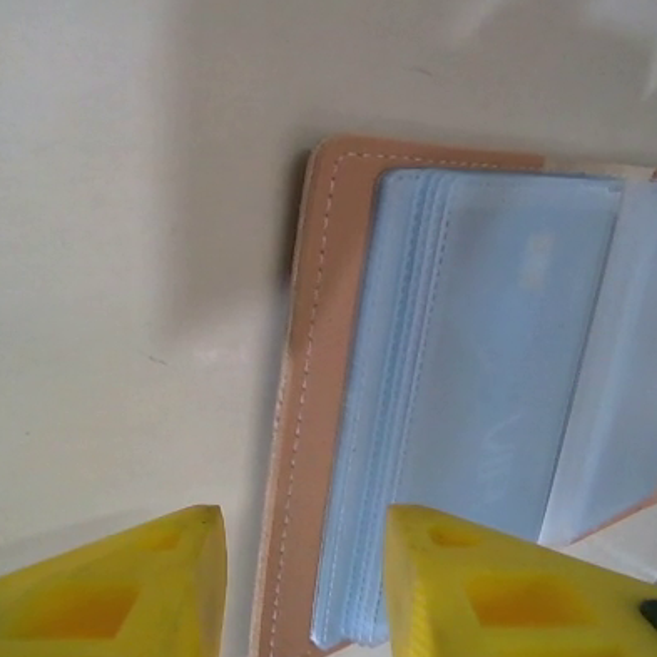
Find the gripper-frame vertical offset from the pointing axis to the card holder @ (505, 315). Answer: 1.4 cm up
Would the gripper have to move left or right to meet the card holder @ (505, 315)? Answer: Right
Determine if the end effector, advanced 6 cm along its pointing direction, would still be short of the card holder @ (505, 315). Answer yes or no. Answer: No
